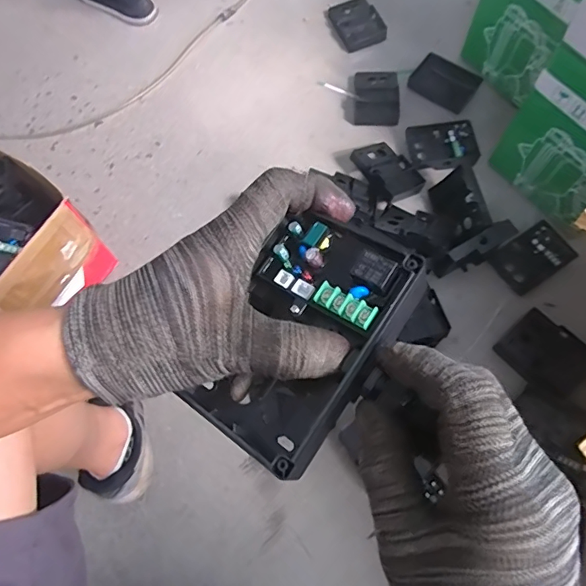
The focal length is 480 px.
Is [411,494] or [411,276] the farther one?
[411,276]

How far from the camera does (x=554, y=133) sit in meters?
0.741

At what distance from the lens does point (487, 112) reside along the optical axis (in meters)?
0.940

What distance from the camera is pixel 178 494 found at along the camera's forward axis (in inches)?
28.77

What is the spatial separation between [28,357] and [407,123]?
2.818ft

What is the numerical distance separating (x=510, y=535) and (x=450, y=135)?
0.852 m

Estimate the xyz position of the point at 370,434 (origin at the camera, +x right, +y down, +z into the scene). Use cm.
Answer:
(3.5, 6.5, 21.9)

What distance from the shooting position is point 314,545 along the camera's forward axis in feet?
2.298

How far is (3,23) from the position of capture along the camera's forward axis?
106.1cm

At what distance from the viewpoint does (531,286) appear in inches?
31.98

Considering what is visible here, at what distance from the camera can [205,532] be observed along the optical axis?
0.710m

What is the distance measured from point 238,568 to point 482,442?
632mm

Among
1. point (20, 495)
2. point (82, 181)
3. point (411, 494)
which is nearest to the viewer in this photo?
point (411, 494)

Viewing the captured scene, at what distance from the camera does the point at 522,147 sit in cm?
81.1

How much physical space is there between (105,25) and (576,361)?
1120 millimetres

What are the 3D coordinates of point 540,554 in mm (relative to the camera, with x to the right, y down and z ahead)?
(86, 91, 167)

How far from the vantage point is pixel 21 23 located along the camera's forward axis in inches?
41.49

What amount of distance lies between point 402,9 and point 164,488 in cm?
103.9

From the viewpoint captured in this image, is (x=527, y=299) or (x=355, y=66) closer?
(x=527, y=299)

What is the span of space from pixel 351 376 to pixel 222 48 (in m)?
0.978

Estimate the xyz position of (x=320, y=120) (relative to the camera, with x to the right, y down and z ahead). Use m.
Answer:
(0.056, -0.343, 0.949)

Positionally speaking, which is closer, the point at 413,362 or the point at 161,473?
the point at 413,362

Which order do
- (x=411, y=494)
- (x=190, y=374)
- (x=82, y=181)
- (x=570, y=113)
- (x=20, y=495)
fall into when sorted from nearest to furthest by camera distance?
(x=411, y=494), (x=190, y=374), (x=20, y=495), (x=570, y=113), (x=82, y=181)
